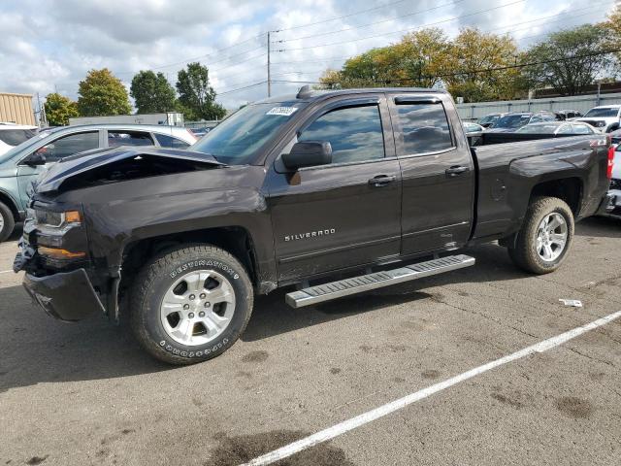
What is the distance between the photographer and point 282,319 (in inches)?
175

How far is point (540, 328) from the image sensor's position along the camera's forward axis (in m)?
4.13

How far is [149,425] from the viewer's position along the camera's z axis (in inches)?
115

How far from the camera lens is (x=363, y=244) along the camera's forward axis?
4141mm

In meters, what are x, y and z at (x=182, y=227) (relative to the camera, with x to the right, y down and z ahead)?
(-0.87, -0.04, 3.36)

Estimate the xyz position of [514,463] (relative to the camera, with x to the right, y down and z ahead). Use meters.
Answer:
(1.04, 1.18, 2.53)

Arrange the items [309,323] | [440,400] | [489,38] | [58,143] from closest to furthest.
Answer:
[440,400] → [309,323] → [58,143] → [489,38]

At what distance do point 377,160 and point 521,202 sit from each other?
1850 millimetres

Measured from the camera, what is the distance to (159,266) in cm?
334

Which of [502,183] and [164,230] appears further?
[502,183]

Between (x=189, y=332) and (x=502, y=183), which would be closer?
(x=189, y=332)

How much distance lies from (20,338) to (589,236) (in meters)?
7.37

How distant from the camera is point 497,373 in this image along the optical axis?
3.43m

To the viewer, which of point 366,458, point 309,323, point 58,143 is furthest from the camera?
point 58,143

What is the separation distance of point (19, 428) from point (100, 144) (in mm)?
5770

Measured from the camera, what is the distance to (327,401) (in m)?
3.12

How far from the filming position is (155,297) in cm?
332

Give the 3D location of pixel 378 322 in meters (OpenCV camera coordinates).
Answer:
(0.60, 0.78, 4.31)

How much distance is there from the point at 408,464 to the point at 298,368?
1204 millimetres

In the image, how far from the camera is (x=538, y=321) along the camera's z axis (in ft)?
14.0

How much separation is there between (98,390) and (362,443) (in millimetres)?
1817

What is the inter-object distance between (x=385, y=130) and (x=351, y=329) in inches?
67.8
